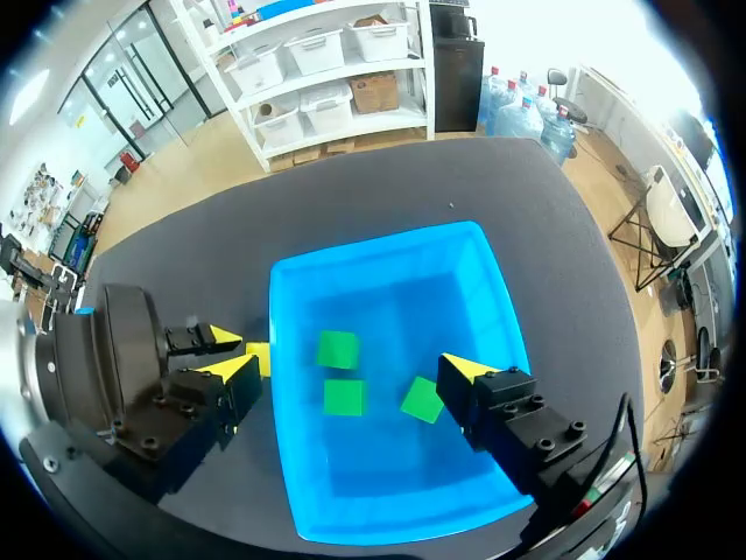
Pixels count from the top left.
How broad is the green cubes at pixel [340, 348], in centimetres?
3.2 centimetres.
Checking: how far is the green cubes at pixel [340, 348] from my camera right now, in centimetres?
19.0 centimetres.
